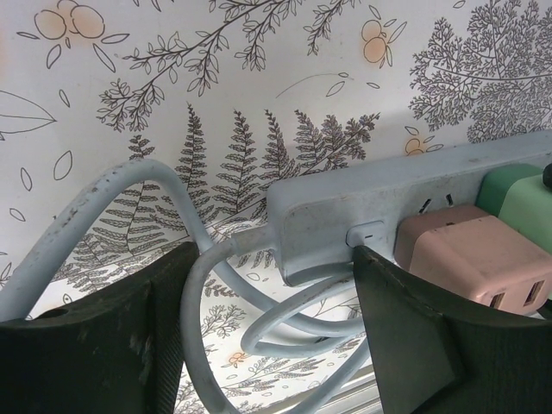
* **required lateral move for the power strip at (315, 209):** right
